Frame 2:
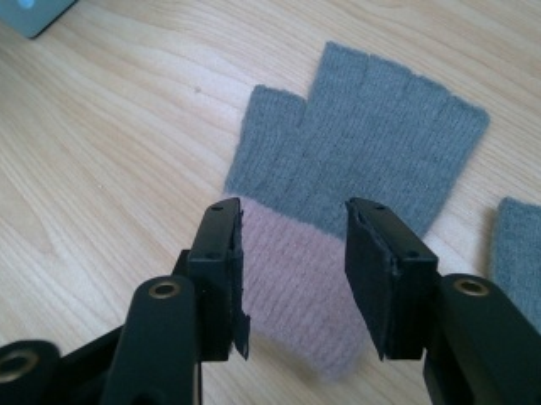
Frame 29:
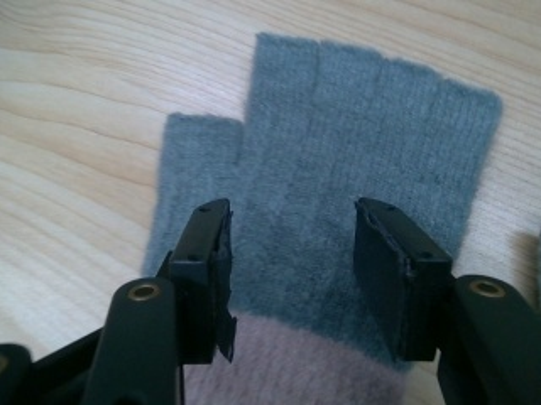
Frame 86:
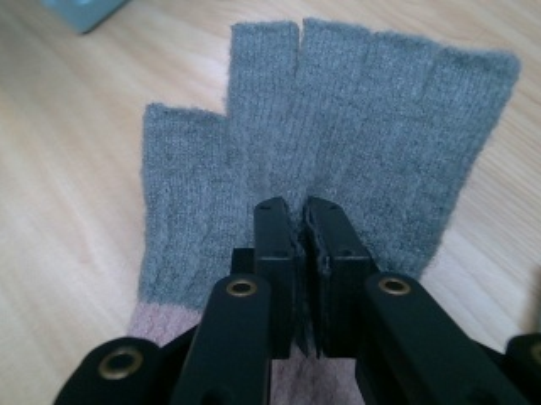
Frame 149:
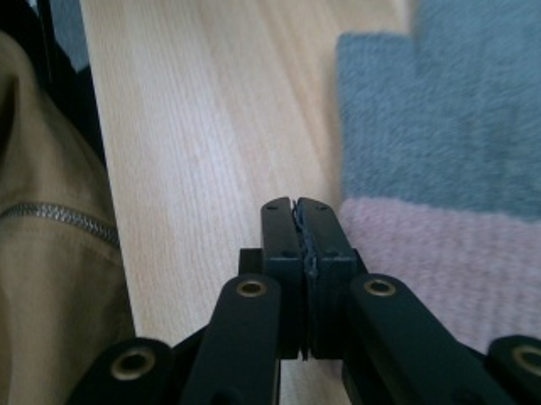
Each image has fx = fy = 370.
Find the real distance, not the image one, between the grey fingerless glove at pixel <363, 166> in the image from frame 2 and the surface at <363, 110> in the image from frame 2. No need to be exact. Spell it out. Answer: thirty-three millimetres
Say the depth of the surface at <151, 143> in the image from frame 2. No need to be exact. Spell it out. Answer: one hundred ninety-four millimetres
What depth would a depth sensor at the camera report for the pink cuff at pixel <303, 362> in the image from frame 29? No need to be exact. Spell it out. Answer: one hundred eighteen millimetres
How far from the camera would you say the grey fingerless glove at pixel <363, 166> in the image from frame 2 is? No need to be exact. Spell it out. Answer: one hundred eighty-seven millimetres
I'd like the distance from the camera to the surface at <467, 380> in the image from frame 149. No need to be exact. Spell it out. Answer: forty-eight millimetres
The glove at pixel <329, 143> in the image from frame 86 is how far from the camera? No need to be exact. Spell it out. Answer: one hundred twenty-seven millimetres
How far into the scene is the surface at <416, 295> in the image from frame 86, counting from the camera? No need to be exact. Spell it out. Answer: sixty-eight millimetres
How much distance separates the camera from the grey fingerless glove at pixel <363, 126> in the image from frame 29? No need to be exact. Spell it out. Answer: one hundred forty-one millimetres
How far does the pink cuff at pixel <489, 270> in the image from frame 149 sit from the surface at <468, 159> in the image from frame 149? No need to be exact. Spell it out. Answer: thirty-one millimetres
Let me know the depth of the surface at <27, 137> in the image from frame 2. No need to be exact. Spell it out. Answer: one hundred ninety-six millimetres
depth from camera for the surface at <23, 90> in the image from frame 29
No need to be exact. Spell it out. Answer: one hundred fifty-seven millimetres
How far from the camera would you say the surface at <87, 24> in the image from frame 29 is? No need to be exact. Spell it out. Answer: one hundred sixty-four millimetres
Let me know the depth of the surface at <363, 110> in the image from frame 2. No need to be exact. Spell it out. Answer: one hundred ninety-eight millimetres
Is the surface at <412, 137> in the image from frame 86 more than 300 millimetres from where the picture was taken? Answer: no
